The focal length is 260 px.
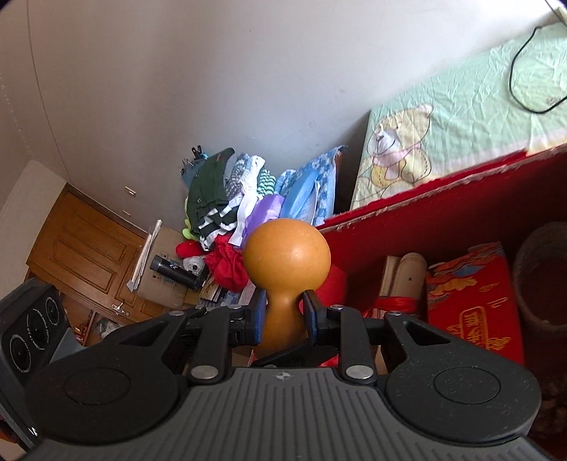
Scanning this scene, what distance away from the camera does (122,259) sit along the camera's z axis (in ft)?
7.068

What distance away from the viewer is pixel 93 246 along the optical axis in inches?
79.16

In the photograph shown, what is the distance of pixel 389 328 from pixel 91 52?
42.37 inches

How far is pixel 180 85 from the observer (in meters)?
0.669

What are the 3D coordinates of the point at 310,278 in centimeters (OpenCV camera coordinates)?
(1.4, 2.6, 13.7)

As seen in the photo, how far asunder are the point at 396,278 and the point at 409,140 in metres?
0.284

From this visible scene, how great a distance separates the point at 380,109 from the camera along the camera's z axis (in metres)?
0.528

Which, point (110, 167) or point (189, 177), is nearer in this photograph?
point (189, 177)

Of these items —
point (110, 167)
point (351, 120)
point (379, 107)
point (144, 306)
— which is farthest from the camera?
point (144, 306)

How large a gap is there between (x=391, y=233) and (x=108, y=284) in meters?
2.531

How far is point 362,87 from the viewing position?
52.6 centimetres

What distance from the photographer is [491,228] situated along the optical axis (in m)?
0.166

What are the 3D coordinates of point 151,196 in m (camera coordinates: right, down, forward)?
(-0.822, -0.207, 1.486)

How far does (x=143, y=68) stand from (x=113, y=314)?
2.182 meters

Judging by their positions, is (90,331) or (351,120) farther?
(90,331)

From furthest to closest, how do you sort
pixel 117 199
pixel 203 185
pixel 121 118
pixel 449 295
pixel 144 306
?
pixel 144 306 → pixel 117 199 → pixel 121 118 → pixel 203 185 → pixel 449 295

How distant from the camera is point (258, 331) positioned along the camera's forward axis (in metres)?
0.098

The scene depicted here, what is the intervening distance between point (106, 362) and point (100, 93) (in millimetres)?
1146

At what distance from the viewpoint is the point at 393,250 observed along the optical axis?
243mm

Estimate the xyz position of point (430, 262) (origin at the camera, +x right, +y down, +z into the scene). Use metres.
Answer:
(0.148, 0.033, 0.239)

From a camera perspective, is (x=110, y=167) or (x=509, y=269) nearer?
(x=509, y=269)

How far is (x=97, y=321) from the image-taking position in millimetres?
1972

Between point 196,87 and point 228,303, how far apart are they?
2.026 ft
